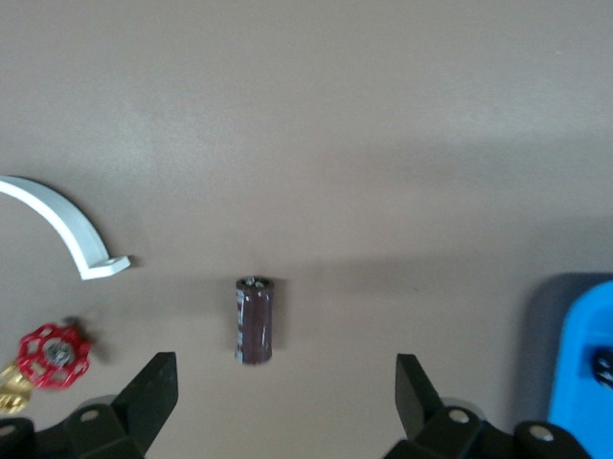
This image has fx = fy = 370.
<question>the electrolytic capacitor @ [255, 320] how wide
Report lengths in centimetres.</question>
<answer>2.6 centimetres</answer>
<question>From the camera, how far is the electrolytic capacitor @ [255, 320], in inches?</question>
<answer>10.7 inches</answer>
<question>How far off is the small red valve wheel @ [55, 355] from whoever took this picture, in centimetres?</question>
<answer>27.6 centimetres</answer>
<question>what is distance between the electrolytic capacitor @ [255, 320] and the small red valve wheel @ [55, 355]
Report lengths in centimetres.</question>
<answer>15.4 centimetres</answer>
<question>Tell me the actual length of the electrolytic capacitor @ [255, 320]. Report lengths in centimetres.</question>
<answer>6.6 centimetres</answer>
